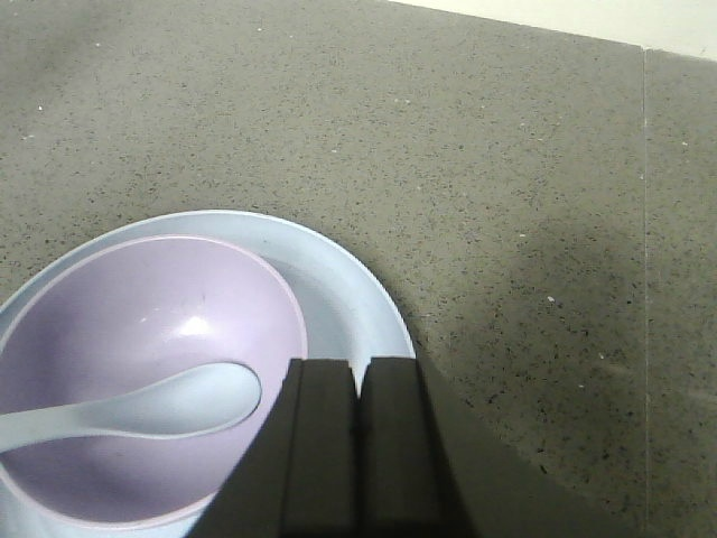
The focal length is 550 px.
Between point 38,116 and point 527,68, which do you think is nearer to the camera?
point 38,116

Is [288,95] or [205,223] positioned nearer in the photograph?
[205,223]

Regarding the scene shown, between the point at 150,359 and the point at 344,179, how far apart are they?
17.7 cm

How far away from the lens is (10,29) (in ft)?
1.630

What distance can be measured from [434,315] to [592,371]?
0.091 meters

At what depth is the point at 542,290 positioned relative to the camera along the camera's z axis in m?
0.341

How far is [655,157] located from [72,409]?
40.7cm

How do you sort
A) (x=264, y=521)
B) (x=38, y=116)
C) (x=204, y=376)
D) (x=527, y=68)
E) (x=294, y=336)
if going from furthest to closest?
1. (x=527, y=68)
2. (x=38, y=116)
3. (x=204, y=376)
4. (x=294, y=336)
5. (x=264, y=521)

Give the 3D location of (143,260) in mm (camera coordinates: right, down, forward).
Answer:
(-109, 5, 282)

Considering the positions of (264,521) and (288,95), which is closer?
(264,521)

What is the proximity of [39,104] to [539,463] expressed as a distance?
16.94 inches

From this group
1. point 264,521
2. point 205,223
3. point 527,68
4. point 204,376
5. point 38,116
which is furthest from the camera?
point 527,68

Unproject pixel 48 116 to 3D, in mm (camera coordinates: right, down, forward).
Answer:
(-237, -102, 427)

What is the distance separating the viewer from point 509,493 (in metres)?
0.070

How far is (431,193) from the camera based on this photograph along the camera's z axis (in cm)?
38.7

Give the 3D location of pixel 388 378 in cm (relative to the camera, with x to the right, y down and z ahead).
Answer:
(0.5, 2.4, 10.5)

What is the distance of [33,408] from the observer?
0.808ft

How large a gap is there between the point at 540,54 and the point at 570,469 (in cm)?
35.8

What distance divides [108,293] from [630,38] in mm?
479

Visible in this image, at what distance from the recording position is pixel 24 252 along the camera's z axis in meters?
0.347

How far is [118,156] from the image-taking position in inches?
15.82

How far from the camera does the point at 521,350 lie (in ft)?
1.037

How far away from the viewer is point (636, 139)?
42.8cm
